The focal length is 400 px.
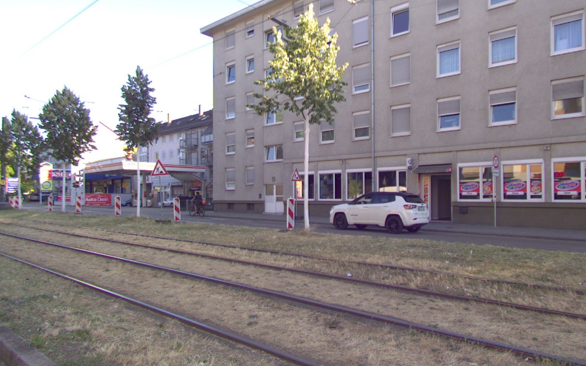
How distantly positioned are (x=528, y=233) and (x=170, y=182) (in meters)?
58.0

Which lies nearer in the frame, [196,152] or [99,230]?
[99,230]

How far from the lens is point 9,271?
7.22m

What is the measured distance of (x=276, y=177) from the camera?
91.3 ft

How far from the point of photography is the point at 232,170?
102 ft

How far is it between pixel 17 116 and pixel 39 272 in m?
32.1

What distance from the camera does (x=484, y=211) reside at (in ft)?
61.7

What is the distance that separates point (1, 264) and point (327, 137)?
21.9m

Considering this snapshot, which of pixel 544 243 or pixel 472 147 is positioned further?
pixel 472 147

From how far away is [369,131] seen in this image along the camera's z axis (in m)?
22.9

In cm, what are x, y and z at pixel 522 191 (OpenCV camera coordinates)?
(1033, 36, 1789)

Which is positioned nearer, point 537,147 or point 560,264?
point 560,264

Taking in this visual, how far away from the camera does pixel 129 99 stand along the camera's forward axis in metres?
19.8

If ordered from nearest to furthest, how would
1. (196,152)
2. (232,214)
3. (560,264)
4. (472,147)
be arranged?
(560,264), (472,147), (232,214), (196,152)

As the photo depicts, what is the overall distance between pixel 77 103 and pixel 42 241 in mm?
17223

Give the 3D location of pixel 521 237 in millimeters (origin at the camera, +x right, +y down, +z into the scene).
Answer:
(8576, 1980, 14902)

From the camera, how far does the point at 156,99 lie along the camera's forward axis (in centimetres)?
2002

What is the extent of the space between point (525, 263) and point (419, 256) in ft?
6.71

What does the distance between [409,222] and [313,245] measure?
18.9ft

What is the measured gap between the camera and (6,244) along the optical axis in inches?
475

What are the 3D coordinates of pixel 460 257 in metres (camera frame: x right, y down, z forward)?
(3.52, 1.52, 8.36)

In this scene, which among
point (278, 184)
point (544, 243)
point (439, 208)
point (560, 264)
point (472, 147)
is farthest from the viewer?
point (278, 184)

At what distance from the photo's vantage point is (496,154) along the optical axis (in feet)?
60.7
